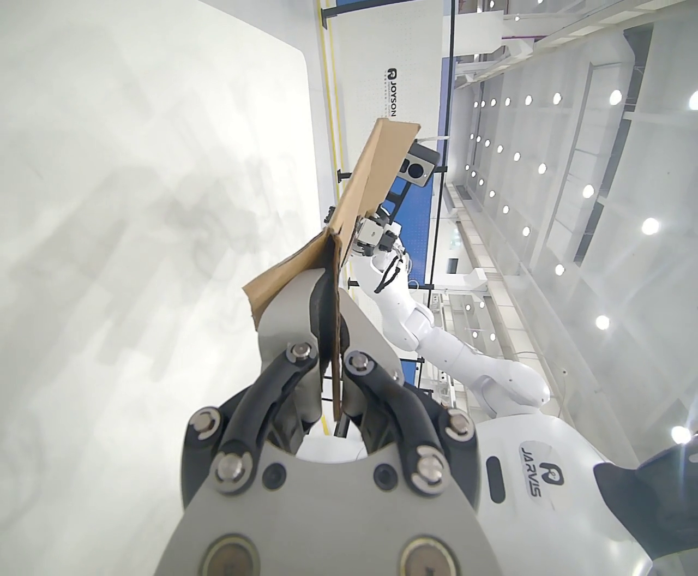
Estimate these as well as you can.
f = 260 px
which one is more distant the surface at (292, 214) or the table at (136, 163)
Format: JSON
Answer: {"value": "surface at (292, 214)"}
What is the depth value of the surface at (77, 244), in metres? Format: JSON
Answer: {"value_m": 0.175}
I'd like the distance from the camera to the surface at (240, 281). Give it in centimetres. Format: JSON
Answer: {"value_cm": 38.5}
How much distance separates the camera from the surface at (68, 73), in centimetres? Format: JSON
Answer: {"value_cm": 15.5}
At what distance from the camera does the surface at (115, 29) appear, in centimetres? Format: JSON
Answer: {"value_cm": 17.8}
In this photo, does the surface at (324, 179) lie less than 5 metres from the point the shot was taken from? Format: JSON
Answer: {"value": true}
